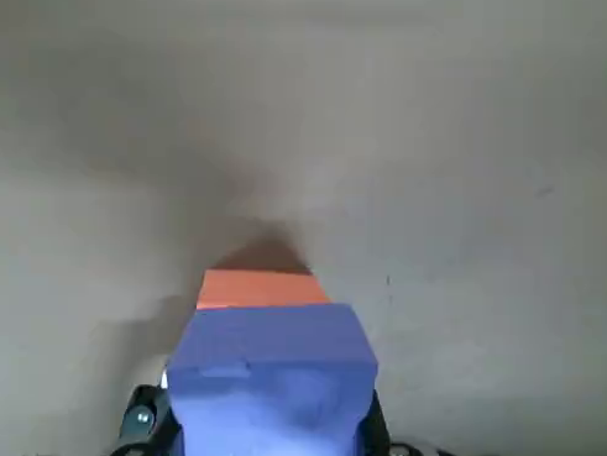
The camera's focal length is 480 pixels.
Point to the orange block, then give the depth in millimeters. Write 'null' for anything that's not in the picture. (258, 289), 227 millimetres
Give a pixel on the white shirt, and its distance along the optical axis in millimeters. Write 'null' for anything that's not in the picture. null
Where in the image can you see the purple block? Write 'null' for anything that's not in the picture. (270, 409)
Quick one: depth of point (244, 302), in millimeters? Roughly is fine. roughly 206 millimetres
